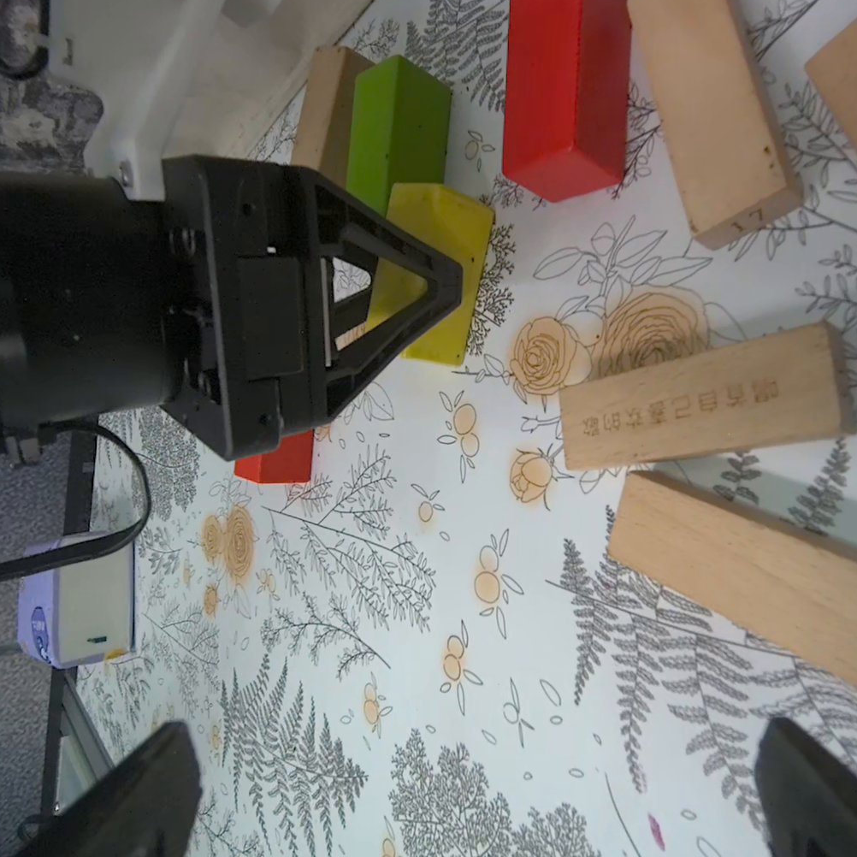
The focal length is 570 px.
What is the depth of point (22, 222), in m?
0.127
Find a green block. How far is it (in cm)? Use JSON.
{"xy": [401, 100], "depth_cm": 22.8}
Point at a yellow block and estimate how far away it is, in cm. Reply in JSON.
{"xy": [440, 217], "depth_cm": 21.2}
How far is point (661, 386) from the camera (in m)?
0.159
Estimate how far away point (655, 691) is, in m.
0.171
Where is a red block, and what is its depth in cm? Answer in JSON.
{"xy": [572, 25], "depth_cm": 16.8}
